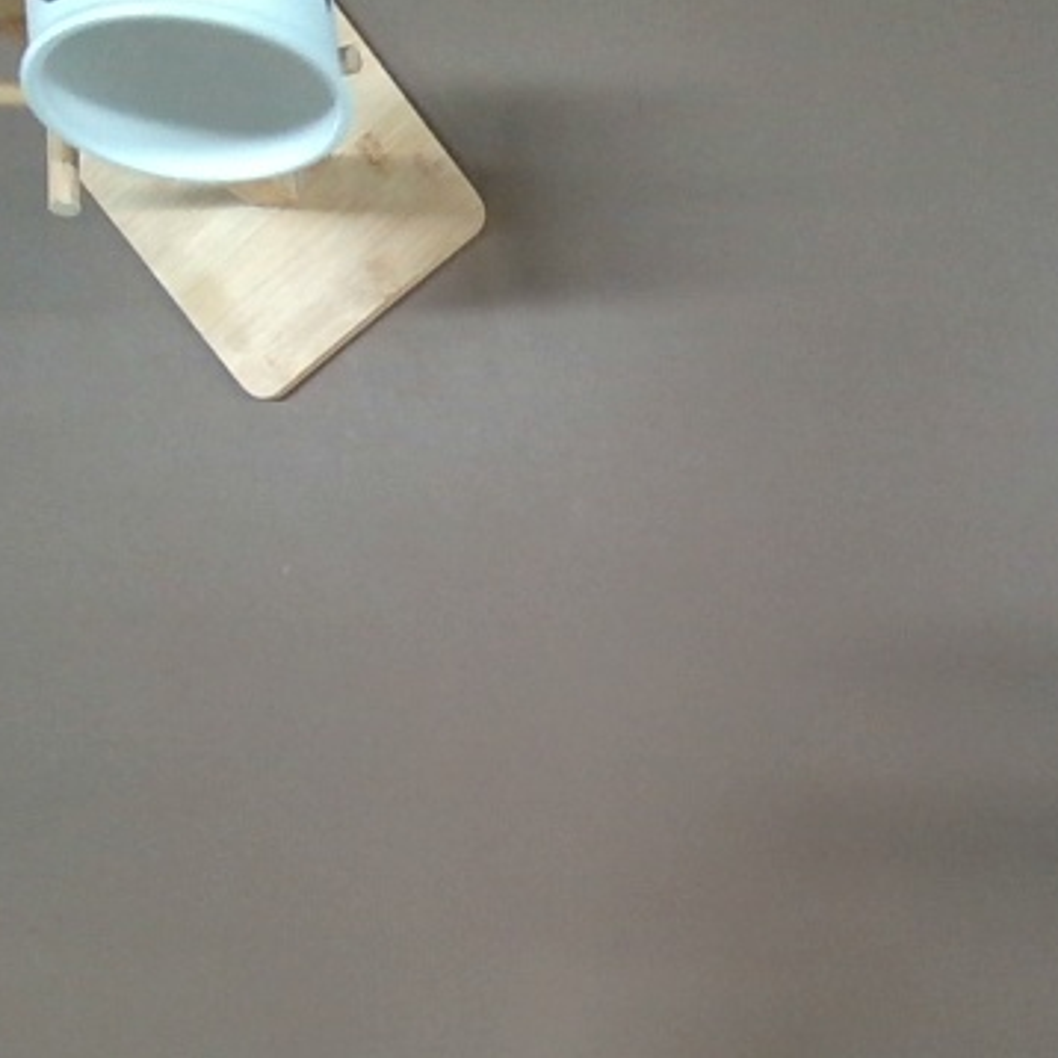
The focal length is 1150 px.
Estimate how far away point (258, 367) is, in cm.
60.7
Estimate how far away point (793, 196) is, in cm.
58.7
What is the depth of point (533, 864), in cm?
65.6
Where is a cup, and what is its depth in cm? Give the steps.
Position in the image: (178, 81)
Edges: (22, 79), (344, 79)
Span in the image = 344 - 22 = 322 px
Actual span ≈ 9.2 cm
Depth = focal length · actual span / span in the image = 1150 · 9.2 / 322 = 32.9 cm
